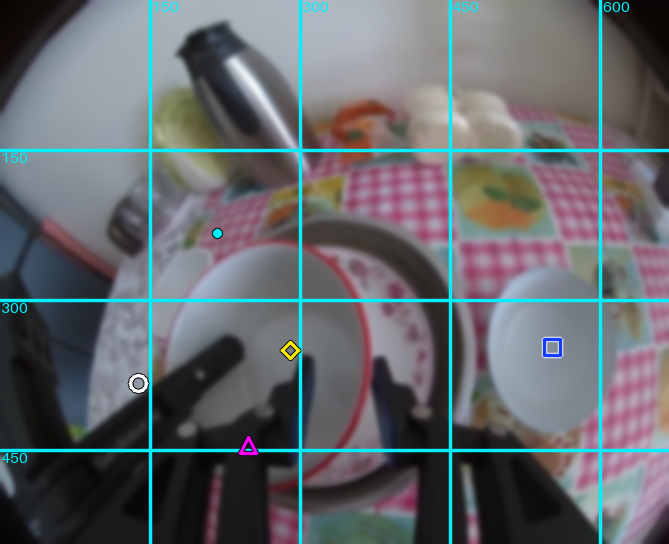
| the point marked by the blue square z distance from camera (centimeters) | 14.4 |
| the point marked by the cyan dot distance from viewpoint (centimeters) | 36.0 |
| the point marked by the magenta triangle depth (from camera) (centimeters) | 6.1 |
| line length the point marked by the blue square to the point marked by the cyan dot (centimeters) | 43.6 |
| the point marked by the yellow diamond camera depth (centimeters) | 15.9 |
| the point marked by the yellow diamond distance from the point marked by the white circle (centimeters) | 35.0 |
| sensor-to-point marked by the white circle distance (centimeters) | 30.8 |
